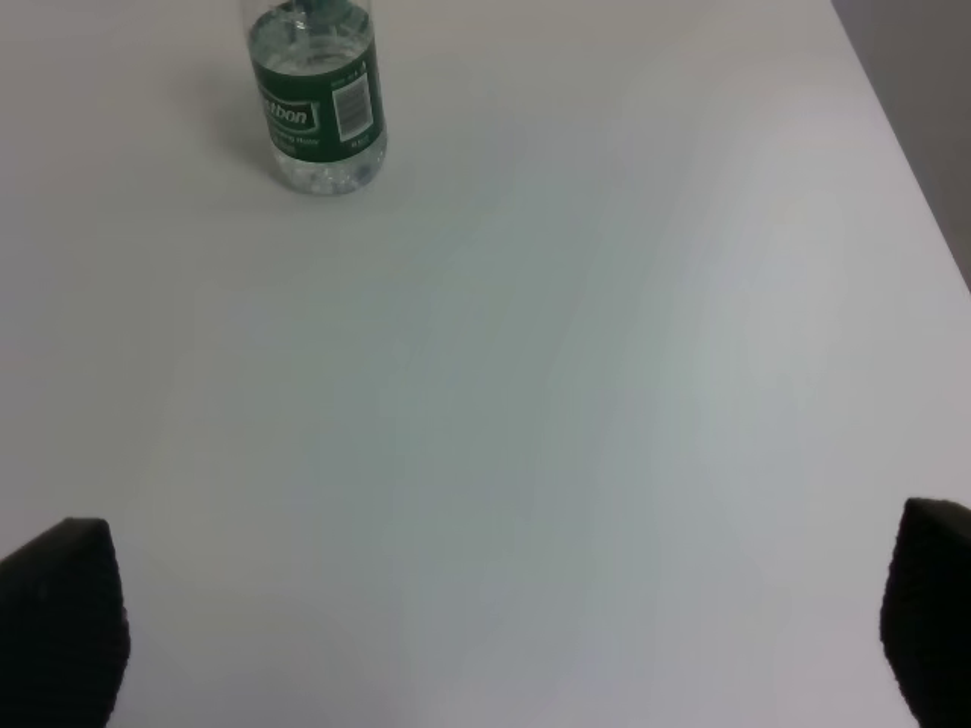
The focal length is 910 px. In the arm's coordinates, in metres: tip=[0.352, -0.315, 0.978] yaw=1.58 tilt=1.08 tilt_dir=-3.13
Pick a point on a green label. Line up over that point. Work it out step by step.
Green label: pixel (325, 117)
Spot straight below the gripper: below the image
Gap right in the image ≈ -0.081 m
Gap up in the image ≈ 0.329 m
Image right, in the arm's axes = (cos(yaw), sin(yaw)) = (cos(1.58), sin(1.58)) = (-0.009, 1.000)
Image up, in the arm's axes = (-sin(yaw), cos(yaw)) = (-1.000, -0.009)
Move = gap right × image right + gap up × image up = -0.081 × (-0.009, 1.000) + 0.329 × (-1.000, -0.009) = (-0.328, -0.084) m
New position = tip + move = (0.352, -0.315) + (-0.328, -0.084) = (0.024, -0.399) m
Length of the move = √((-0.328)² + (-0.084)²) = 0.339 m
Lined up before moving (within 0.02 m)? 0.339 ≥ 0.02, so no
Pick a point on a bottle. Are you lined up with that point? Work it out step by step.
Bottle: pixel (311, 46)
Spot straight below the gripper: below the image
Gap right in the image ≈ -0.083 m
Gap up in the image ≈ 0.335 m
Image right, in the arm's axes = (cos(yaw), sin(yaw)) = (cos(1.58), sin(1.58)) = (-0.009, 1.000)
Image up, in the arm's axes = (-sin(yaw), cos(yaw)) = (-1.000, -0.009)
Move = gap right × image right + gap up × image up = -0.083 × (-0.009, 1.000) + 0.335 × (-1.000, -0.009) = (-0.334, -0.086) m
New position = tip + move = (0.352, -0.315) + (-0.334, -0.086) = (0.018, -0.401) m
Length of the move = √((-0.334)² + (-0.086)²) = 0.345 m
Lined up (within 0.02 m)? 0.345 ≥ 0.02, so no
